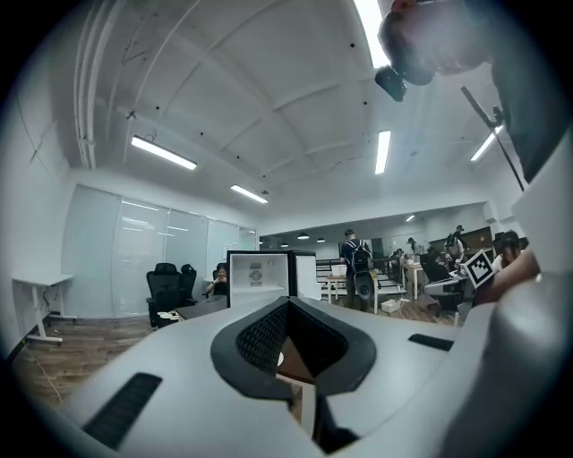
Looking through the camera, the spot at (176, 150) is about 236 centimeters away.
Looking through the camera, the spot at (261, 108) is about 199 centimeters away.
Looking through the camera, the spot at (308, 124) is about 238 centimeters away.
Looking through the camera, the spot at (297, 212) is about 454 centimeters away.
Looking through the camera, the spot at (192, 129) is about 211 centimeters away.
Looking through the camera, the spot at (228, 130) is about 236 centimeters away.
